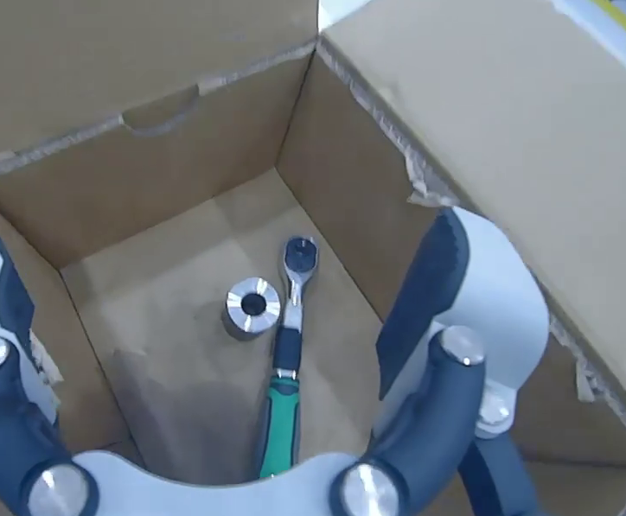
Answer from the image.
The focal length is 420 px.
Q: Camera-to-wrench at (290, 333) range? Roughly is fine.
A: 0.33 meters
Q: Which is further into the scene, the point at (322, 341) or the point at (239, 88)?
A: The point at (322, 341)
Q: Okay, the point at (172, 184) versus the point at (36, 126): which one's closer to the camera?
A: The point at (36, 126)
